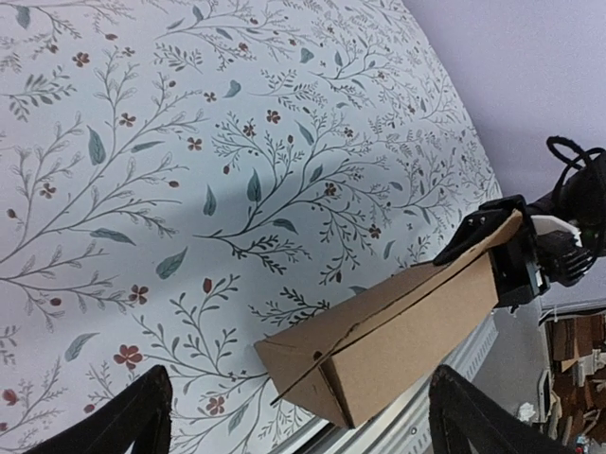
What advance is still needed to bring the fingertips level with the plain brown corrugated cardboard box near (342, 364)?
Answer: Around 5 cm.
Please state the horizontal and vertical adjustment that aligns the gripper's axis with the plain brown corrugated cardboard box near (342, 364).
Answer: Right 2 cm, down 4 cm.
